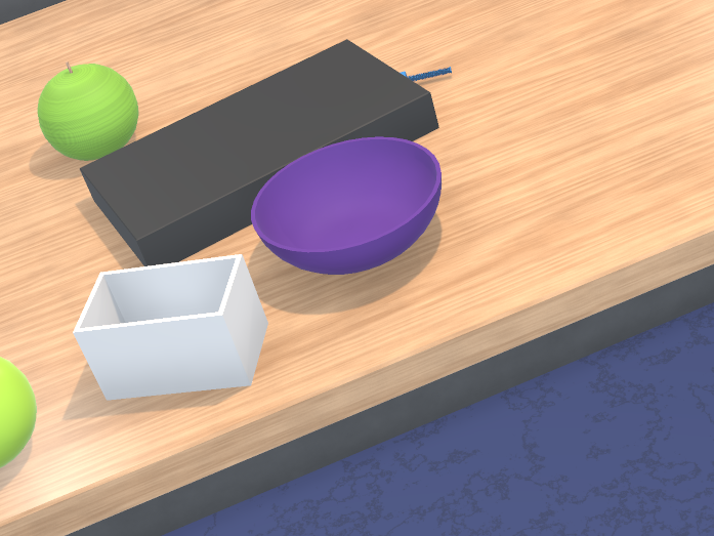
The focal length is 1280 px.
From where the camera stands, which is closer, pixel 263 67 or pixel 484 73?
pixel 484 73

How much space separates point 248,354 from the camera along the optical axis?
0.81m

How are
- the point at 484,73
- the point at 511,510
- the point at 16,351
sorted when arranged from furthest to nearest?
the point at 511,510, the point at 484,73, the point at 16,351

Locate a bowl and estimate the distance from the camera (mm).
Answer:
[348, 205], 927 mm

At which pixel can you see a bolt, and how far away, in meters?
(427, 74), 1.051 meters

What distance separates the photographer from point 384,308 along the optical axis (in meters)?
0.83

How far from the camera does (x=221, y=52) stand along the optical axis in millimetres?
1204

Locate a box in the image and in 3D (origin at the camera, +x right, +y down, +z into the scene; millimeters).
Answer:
[246,147], at (-85, -93, 980)

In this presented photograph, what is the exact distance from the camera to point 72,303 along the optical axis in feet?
3.05

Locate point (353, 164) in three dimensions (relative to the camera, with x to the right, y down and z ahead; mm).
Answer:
(-2, -75, 930)

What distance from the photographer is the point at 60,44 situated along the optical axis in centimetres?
131.6

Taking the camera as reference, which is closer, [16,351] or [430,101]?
[16,351]

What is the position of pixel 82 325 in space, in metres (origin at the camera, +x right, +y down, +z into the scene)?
(-0.172, 0.036, 0.803)

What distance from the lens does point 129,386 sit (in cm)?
82.0

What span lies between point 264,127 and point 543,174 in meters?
0.23

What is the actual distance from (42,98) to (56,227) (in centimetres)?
11.6

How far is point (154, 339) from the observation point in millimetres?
792

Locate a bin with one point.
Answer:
[176,340]

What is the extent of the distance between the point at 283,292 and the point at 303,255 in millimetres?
53

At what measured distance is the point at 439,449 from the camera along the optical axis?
72.73 inches

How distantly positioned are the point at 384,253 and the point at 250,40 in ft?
1.46
